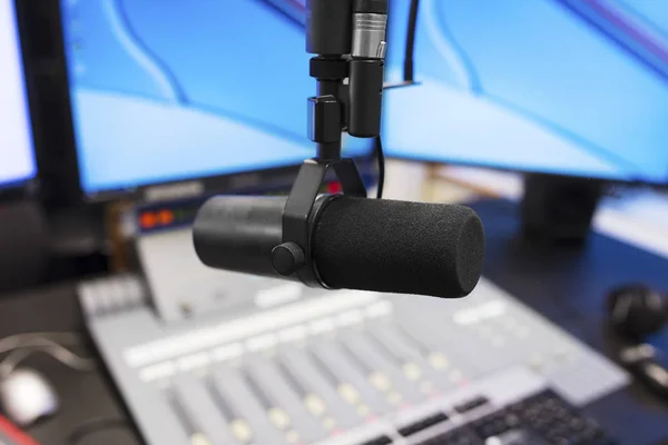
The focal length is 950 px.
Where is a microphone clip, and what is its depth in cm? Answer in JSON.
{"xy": [308, 216], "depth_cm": 59.2}
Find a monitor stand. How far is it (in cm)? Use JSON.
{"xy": [559, 208], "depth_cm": 130.3}
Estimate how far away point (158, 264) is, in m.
1.03
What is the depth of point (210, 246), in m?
0.65
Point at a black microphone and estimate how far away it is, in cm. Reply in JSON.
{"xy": [350, 241], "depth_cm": 58.3}
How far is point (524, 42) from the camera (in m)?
1.07
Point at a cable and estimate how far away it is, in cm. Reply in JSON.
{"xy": [380, 166], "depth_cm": 65.9}
